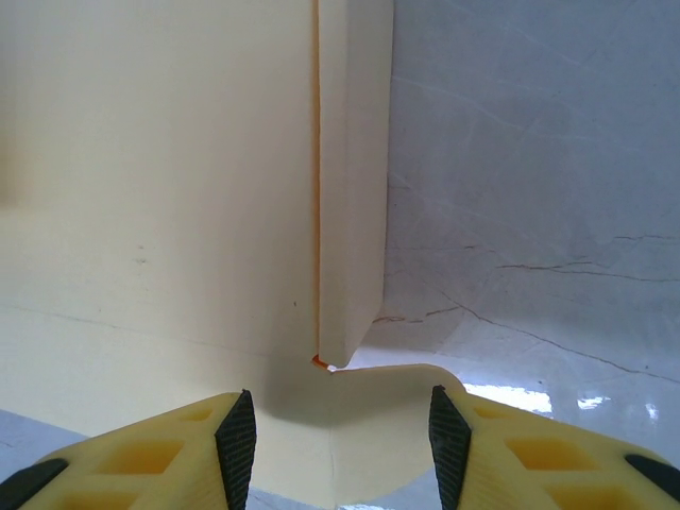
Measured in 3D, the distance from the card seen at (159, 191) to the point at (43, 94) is 4.5 cm.
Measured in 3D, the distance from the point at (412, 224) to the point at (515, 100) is 4.0 cm.
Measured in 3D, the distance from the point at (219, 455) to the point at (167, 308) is 5.0 cm.
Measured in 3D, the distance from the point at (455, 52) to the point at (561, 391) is 9.4 cm.
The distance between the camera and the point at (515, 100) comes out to 10.1 cm.
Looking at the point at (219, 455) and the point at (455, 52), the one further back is the point at (455, 52).
